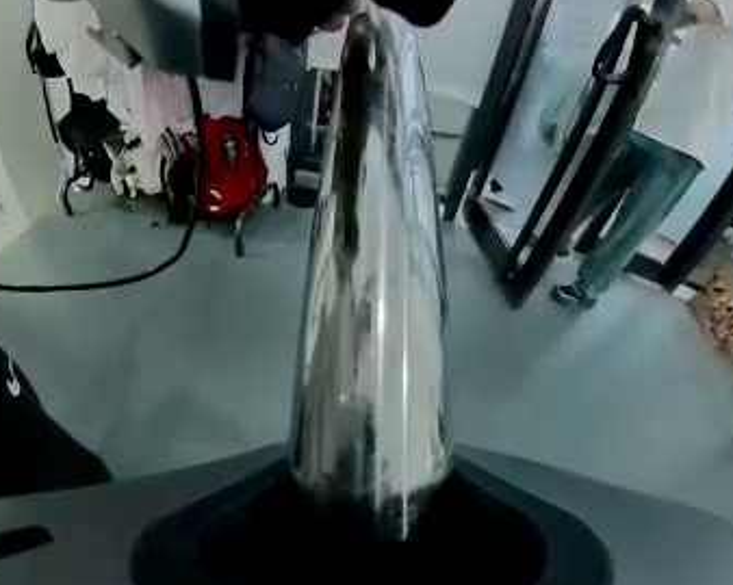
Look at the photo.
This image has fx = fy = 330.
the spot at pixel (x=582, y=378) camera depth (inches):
46.8
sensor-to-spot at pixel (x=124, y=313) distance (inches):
41.8
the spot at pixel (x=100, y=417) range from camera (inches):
31.3
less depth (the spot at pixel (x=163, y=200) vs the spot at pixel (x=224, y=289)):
spot at pixel (x=224, y=289)
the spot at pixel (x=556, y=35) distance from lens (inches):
44.0
